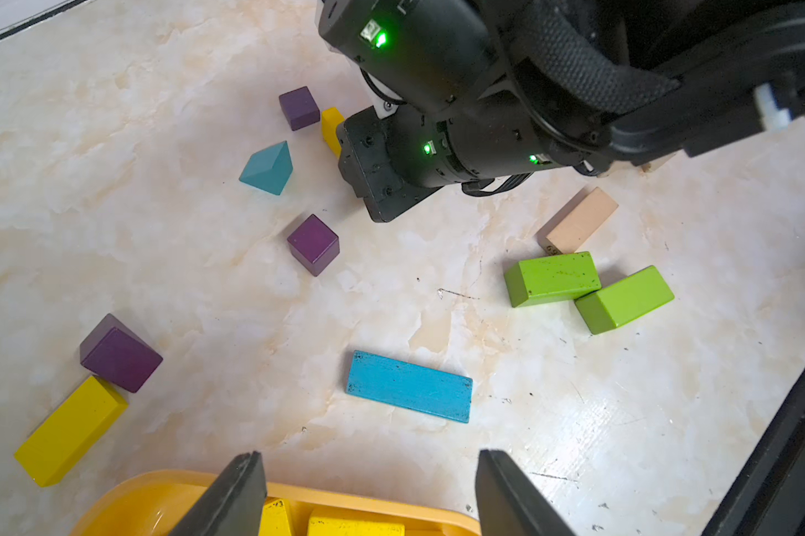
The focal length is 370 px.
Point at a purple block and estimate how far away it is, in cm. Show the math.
Pixel: (118, 352)
Edges: (90, 333), (145, 380)
Size in the image = √((145 - 90)² + (380 - 333)²) = 72 px
Physical size ≈ 4.9 cm
Distance = focal length × physical size / size in the image = 370 × 4.9 / 72 = 25.2 cm
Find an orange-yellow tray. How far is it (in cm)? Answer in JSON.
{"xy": [107, 523], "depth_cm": 19.8}
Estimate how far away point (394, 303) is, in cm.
30.4
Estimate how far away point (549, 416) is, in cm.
28.1
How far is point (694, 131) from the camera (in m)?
0.118
